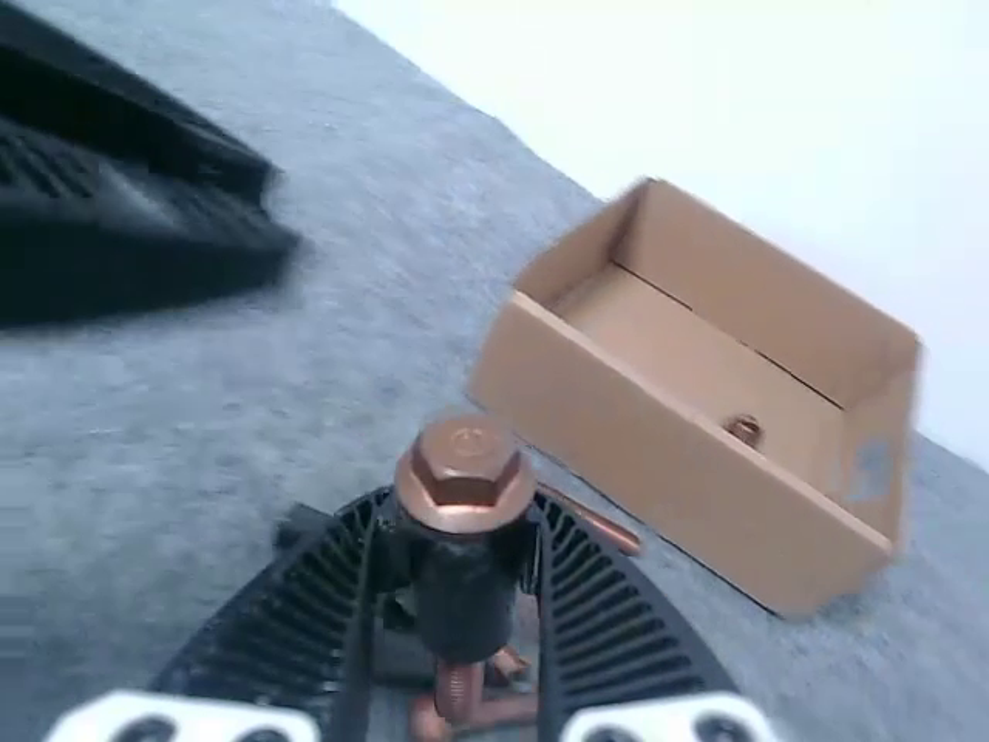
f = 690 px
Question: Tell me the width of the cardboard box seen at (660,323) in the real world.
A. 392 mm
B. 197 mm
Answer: B. 197 mm

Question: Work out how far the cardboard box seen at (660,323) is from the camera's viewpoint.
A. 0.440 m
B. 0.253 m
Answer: A. 0.440 m

